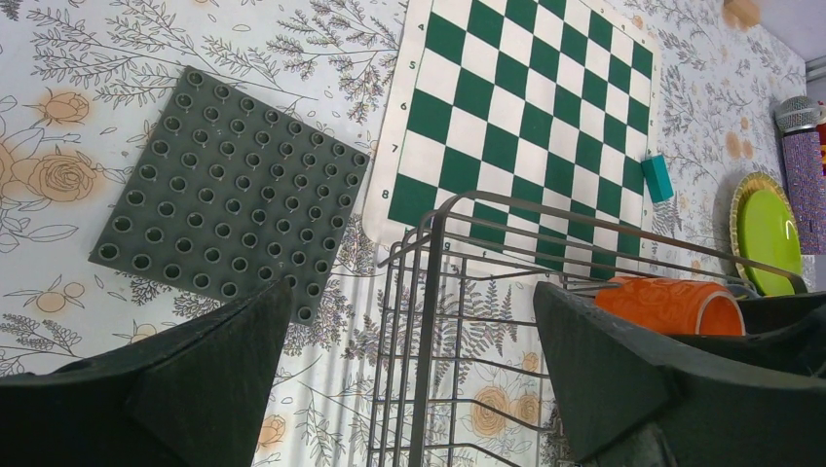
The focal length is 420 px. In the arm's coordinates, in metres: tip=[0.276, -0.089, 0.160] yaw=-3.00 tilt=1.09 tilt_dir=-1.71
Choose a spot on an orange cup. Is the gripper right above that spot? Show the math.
Orange cup: pixel (675, 306)
Going straight down, the gripper lands at: (308, 294)
Gap right in the image ≈ 0.266 m
Gap up in the image ≈ -0.008 m
Image right, in the arm's axes = (cos(yaw), sin(yaw)) = (cos(-3.00), sin(-3.00)) = (-0.990, -0.141)
Image up, in the arm's axes = (-sin(yaw), cos(yaw)) = (0.141, -0.990)
Move = gap right × image right + gap up × image up = 0.266 × (-0.990, -0.141) + (-0.008) × (0.141, -0.990) = (-0.264, -0.030) m
New position = tip + move = (0.276, -0.089) + (-0.264, -0.030) = (0.012, -0.119) m
Length of the move = √((-0.264)² + (-0.030)²) = 0.266 m
Lined up (within 0.02 m)? 0.266 ≥ 0.02, so no
